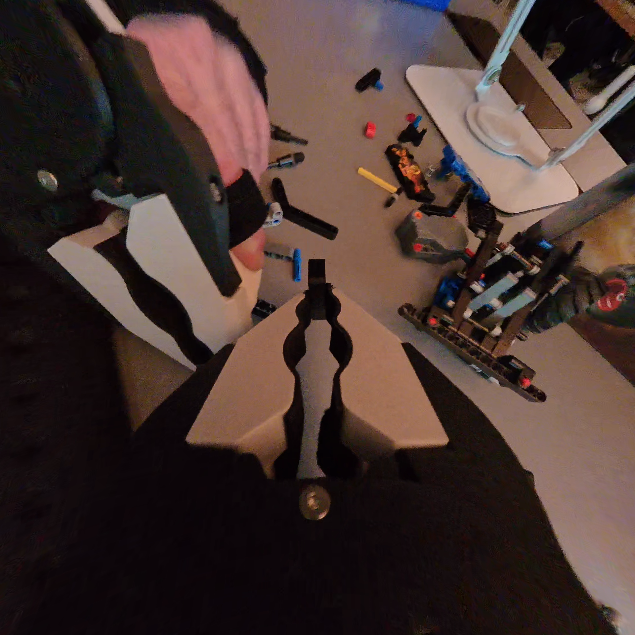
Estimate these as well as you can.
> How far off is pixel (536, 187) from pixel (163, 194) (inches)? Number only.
15.0
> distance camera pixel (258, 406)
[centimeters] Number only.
7.2
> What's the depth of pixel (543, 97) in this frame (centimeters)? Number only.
39.1
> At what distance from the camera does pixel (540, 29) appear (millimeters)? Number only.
1390
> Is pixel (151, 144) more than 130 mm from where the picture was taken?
no
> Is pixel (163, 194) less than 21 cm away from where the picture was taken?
yes
